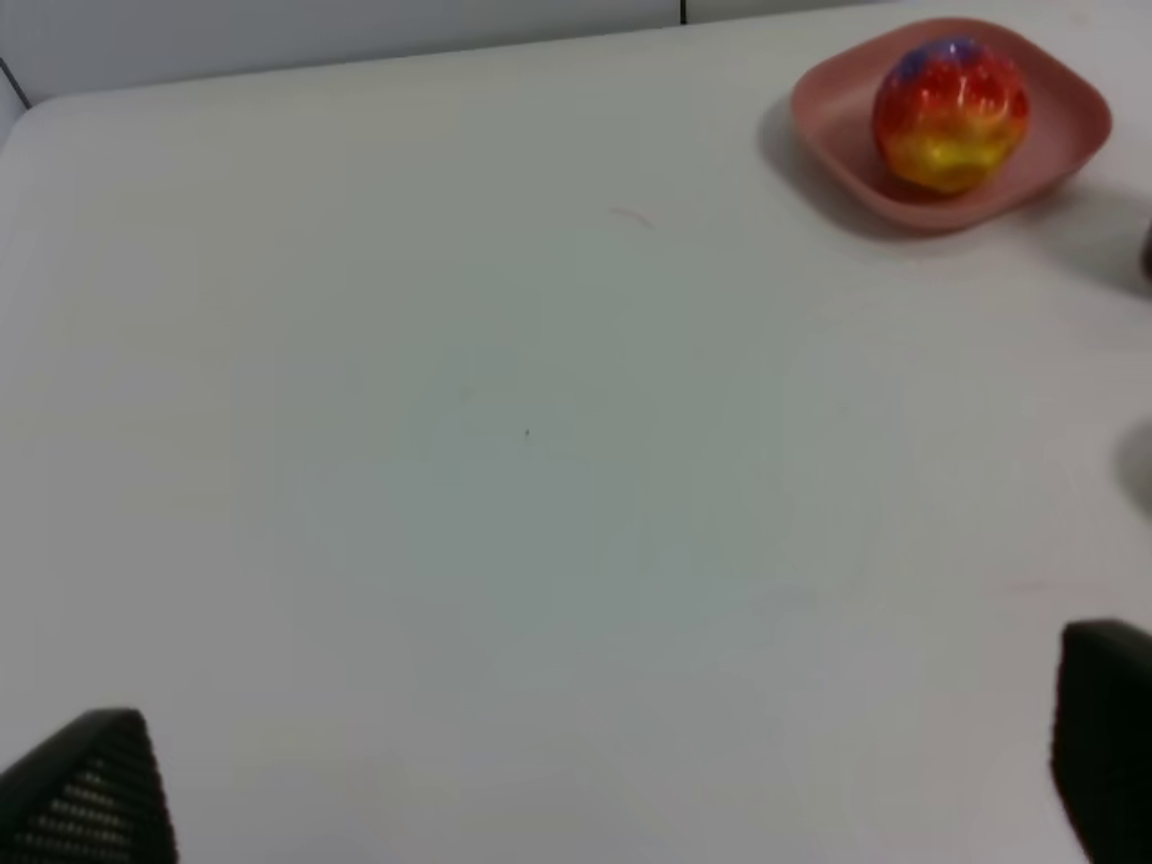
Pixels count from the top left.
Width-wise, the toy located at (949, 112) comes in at 6.7 cm.
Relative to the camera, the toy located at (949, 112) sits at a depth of 49.4 cm.
